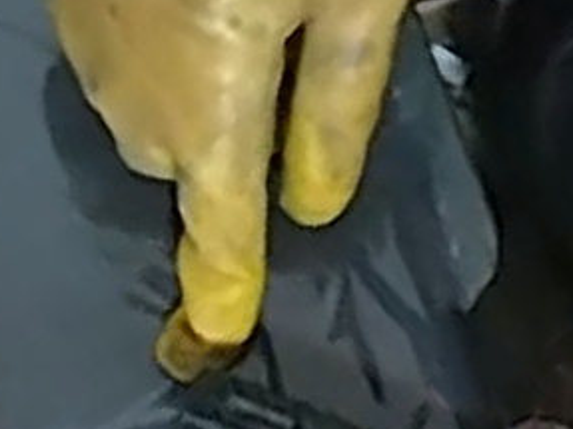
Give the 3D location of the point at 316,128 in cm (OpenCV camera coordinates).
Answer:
(0.8, -2.2, 38.8)

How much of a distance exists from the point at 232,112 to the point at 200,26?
2.3cm

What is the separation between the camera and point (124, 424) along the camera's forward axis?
15.31 inches

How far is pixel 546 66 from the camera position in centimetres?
46.3

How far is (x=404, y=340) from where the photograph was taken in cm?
40.5

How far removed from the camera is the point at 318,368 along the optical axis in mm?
402

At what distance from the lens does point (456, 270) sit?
42.9 centimetres

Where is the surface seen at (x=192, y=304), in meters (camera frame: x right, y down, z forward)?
(-0.024, 0.023, 0.390)

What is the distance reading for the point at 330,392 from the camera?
40.0 centimetres

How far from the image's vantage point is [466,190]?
42.0cm

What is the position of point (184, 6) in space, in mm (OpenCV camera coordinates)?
(-24, -49, 356)

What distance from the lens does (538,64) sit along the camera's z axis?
0.47 metres

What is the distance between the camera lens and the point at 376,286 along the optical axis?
0.41 m
